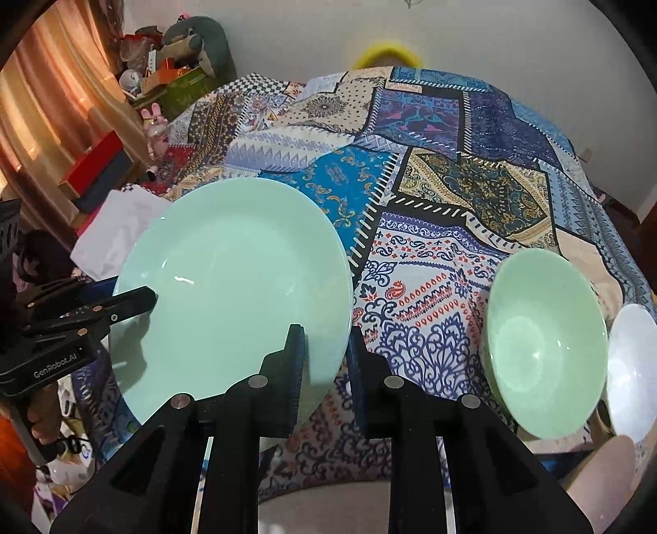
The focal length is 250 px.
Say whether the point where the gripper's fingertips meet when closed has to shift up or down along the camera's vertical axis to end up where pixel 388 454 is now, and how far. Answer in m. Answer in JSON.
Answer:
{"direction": "down", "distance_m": 0.079}

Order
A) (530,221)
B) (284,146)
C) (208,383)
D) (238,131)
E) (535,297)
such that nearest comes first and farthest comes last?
(208,383) → (535,297) → (530,221) → (284,146) → (238,131)

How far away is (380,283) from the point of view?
0.677 ft

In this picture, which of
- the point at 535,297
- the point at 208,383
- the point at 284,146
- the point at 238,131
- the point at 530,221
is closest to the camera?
the point at 208,383

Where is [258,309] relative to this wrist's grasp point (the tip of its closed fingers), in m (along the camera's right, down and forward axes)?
(-0.038, -0.015, 0.013)

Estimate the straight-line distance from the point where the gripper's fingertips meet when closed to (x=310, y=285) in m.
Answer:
0.031

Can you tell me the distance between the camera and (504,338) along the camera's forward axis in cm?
16.1

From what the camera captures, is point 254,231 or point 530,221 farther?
point 530,221

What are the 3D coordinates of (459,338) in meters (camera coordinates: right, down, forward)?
(0.103, 0.049, 0.165)

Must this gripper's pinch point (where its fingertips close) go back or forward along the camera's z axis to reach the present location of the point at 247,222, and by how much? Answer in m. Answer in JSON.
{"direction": "forward", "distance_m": 0.031}

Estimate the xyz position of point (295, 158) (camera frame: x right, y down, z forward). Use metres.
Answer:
(-0.045, -0.201, 0.414)

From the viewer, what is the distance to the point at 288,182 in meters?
0.287

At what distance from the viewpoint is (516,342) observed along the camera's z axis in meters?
0.158

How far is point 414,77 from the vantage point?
0.452 m

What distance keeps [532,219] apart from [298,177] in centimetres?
32.0

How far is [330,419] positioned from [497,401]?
117 mm

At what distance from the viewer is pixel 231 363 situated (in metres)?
0.132

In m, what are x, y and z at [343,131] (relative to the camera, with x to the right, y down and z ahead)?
(0.041, -0.264, 0.420)

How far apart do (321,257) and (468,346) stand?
0.131m

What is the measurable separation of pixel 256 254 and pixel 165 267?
0.263 ft

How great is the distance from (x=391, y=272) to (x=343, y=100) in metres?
0.494

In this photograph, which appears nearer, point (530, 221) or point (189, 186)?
point (530, 221)

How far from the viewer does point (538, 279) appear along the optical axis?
15.2 cm

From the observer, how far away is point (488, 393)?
14.1cm

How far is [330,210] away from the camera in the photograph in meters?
0.261

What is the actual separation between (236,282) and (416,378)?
0.134 metres

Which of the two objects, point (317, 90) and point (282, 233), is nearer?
point (282, 233)
